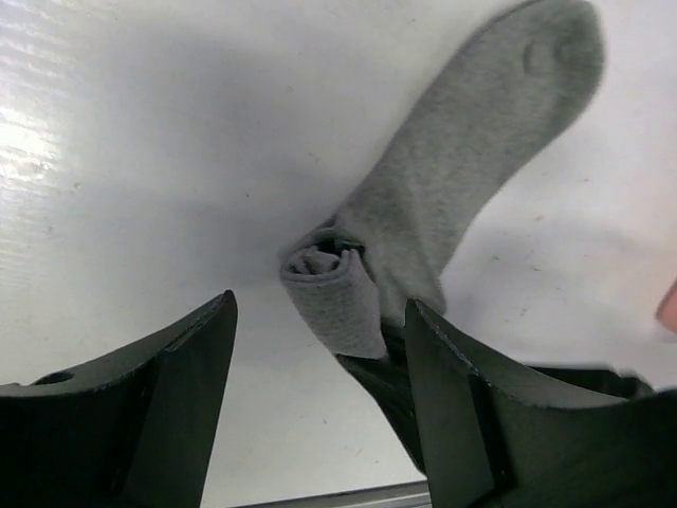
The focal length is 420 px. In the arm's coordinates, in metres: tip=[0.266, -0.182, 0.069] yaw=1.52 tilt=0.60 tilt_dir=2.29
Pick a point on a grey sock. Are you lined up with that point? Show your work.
Grey sock: pixel (523, 78)
Where the gripper would land if it went straight down: (269, 238)
Gap right in the picture ≈ 0.140 m
Gap up in the picture ≈ 0.068 m
Picture right, in the arm's axes = (cos(yaw), sin(yaw)) = (cos(1.52), sin(1.52)) = (0.051, 0.999)
Picture up, in the arm's axes = (-sin(yaw), cos(yaw)) = (-0.999, 0.051)
Move = gap right · picture right + gap up · picture up = 0.140 · (0.051, 0.999) + 0.068 · (-0.999, 0.051) = (-0.061, 0.143) m
Target = tip + move = (0.266, -0.182) + (-0.061, 0.143) = (0.205, -0.039) m
Distance to move = √((-0.061)² + 0.143²) = 0.155 m
Lined up (within 0.02 m)? 0.155 ≥ 0.02, so no
